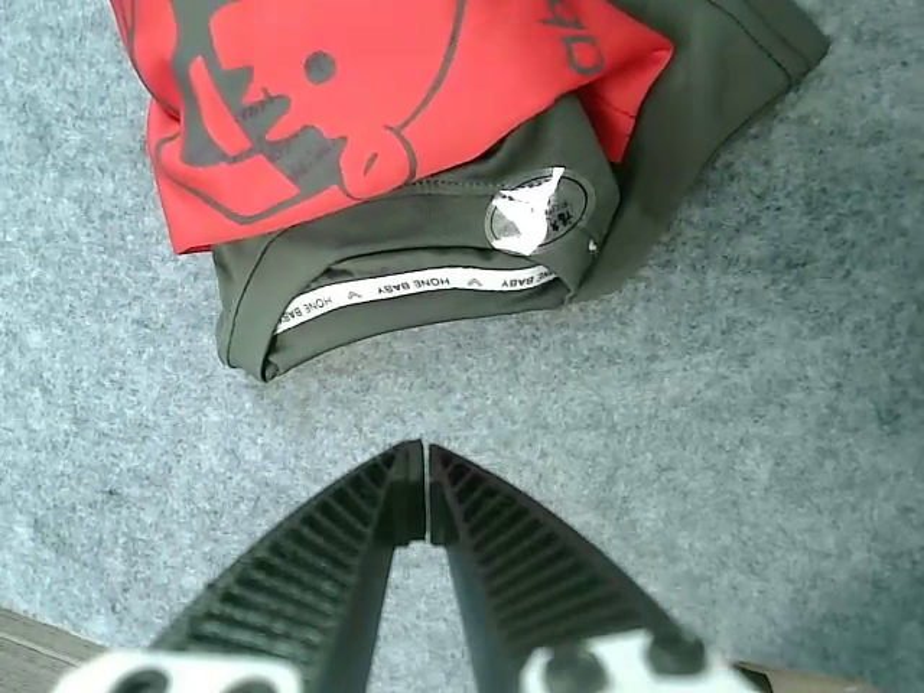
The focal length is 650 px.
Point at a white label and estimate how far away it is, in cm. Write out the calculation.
Position in the image: (325, 299)
Edge pixels: (283, 312), (540, 267)
Size in the image = sqrt((540 - 283)^2 + (312 - 267)^2) = 261 px
Actual size ≈ 9.6 cm
Distance from the camera = focal length * actual size / size in the image = 650 * 9.6 / 261 = 23.9 cm
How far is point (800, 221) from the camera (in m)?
0.233
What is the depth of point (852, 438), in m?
0.238
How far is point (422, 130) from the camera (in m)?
0.194
